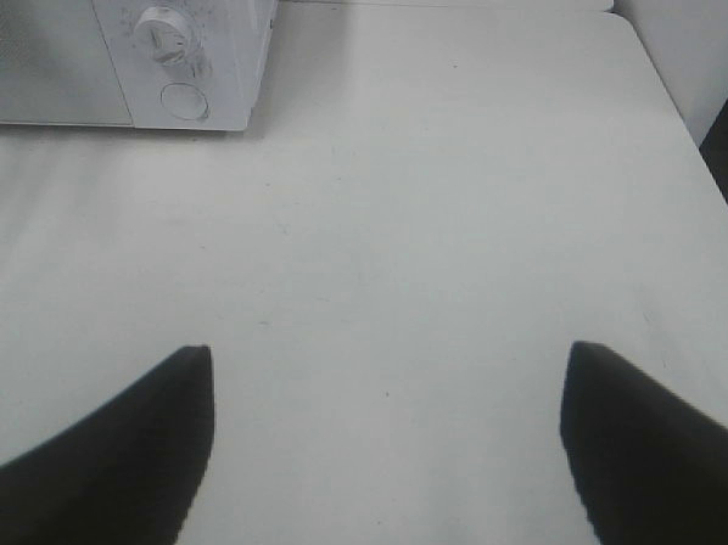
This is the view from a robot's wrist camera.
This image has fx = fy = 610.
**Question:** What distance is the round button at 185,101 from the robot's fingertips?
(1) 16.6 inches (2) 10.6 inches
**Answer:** (1)

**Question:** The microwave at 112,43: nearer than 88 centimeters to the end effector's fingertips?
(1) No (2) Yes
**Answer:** (2)

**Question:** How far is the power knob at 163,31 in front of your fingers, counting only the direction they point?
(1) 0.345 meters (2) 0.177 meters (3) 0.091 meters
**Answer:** (1)

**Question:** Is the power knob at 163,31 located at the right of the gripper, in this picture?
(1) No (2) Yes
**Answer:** (1)

